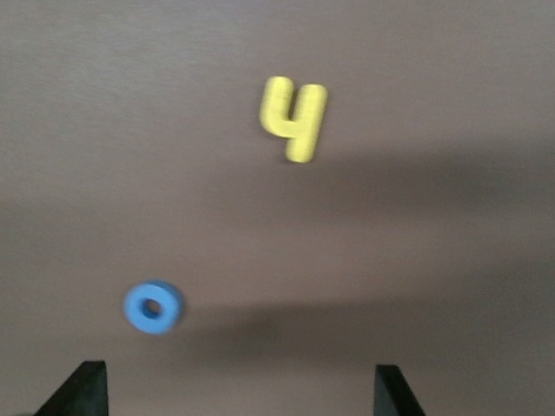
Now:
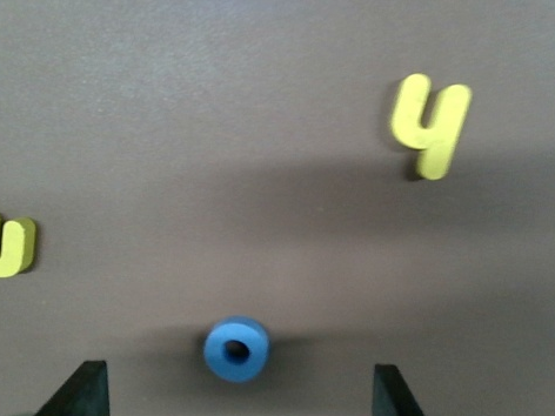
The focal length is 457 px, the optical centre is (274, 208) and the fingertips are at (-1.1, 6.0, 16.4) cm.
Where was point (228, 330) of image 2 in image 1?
[144, 291]
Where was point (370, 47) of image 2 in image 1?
[243, 54]
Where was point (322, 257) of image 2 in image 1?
[218, 231]
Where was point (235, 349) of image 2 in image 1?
[151, 306]
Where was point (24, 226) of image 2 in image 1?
out of view
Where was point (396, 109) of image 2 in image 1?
[266, 105]
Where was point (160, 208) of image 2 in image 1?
[85, 192]
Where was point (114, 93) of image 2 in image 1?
[42, 99]
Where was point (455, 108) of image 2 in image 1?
[315, 104]
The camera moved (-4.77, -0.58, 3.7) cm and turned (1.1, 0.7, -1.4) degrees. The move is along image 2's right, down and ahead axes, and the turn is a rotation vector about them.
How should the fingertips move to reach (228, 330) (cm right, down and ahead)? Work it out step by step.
In image 1: (144, 291)
Lens distortion: small
Corrected for the turn = (144, 291) rotated by (-1.1, -0.7, 1.4) degrees = (135, 297)
Parallax in x = 135 - 228 = -93 px
Pixels from centre = 135 - 274 = -139 px
Depth = (focal length * move right - pixels from centre * move ahead) / parallax = (457 * (-4.77) - (-139) * 3.7) / (-93) = (-2179.89 - (-514.3)) / (-93) = -1665.59 / (-93) = 17.9 cm
Right of the camera = (x - centre x) * depth / focal length = (228 - 274) * 17.9 / 457 = -1.8 cm
Down from the camera = (y - centre y) * depth / focal length = (330 - 208) * 17.9 / 457 = 4.8 cm
From the fingertips = (right, down, depth) - fingertips = (-1.8, 4.8, 17.9) - (-1.1, 6.0, 16.4) = (-0.7, -1.2, 1.5) cm
Is that point where the fingertips would close? no
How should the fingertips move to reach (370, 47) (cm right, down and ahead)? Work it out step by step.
In image 1: (243, 54)
Lens distortion: small
Corrected for the turn = (243, 54) rotated by (-1.1, -0.7, 1.4) degrees = (241, 63)
Parallax in x = 241 - 370 = -129 px
Pixels from centre = 241 - 274 = -33 px
Depth = (focal length * move right - pixels from centre * move ahead) / parallax = (457 * (-4.77) - (-33) * 3.7) / (-129) = (-2179.89 - (-122.1)) / (-129) = -2057.79 / (-129) = 16.0 cm
Right of the camera = (x - centre x) * depth / focal length = (370 - 274) * 16.0 / 457 = 3.4 cm
Down from the camera = (y - centre y) * depth / focal length = (47 - 208) * 16.0 / 457 = -5.6 cm
From the fingertips = (right, down, depth) - fingertips = (3.4, -5.6, 16.0) - (-1.1, 6.0, 16.4) = (4.5, -11.6, -0.4) cm
Is that point where the fingertips would close? no
